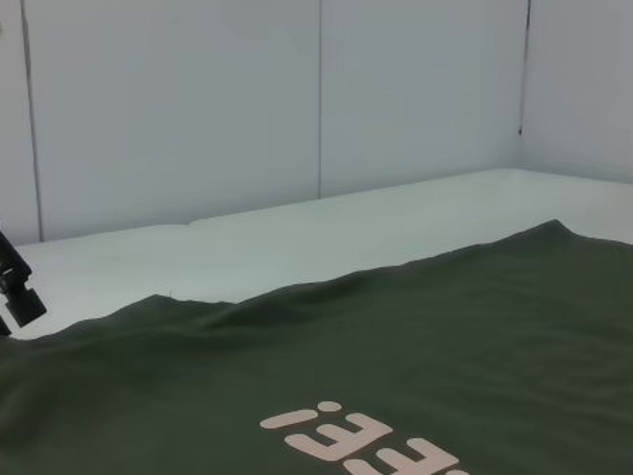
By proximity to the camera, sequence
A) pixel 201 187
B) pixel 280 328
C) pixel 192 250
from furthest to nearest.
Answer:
pixel 201 187, pixel 192 250, pixel 280 328

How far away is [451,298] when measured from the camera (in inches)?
27.18

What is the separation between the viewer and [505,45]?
4.331ft

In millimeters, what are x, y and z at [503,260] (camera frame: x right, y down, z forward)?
(173, 22, 804)

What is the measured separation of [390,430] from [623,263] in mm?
424

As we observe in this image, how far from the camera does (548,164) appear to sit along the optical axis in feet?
4.422

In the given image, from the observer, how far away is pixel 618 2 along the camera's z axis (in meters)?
1.218

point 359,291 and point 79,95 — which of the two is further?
point 79,95

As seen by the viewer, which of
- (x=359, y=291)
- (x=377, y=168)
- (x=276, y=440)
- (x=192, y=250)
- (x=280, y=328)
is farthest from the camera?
(x=377, y=168)

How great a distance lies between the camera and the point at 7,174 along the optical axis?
2.867 feet

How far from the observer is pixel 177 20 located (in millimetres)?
960

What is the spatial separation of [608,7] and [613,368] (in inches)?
32.33

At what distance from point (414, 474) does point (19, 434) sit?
20.3cm

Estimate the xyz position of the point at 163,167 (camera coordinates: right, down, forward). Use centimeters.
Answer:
(-17.8, -8.1, 98.8)

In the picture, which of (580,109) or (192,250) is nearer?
(192,250)

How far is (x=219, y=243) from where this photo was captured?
2.905 ft

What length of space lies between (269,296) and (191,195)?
1.288 feet

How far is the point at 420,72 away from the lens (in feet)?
4.001

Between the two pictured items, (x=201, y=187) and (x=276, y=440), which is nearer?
(x=276, y=440)

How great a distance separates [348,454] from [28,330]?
11.68 inches

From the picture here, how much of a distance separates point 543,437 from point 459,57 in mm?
890

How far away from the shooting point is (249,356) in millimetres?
557

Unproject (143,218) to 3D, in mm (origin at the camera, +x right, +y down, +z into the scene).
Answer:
(-201, -22, 985)
